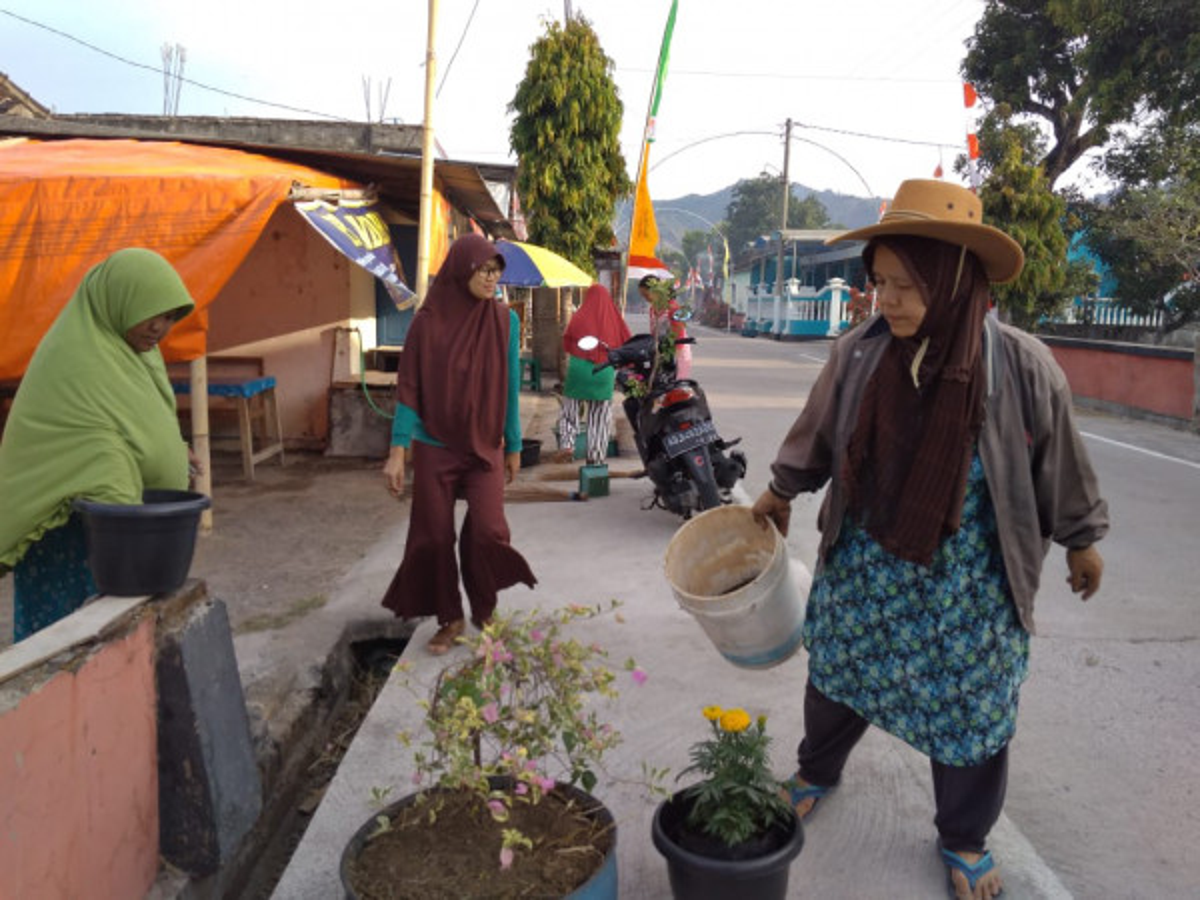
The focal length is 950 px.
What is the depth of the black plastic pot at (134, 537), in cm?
230.3
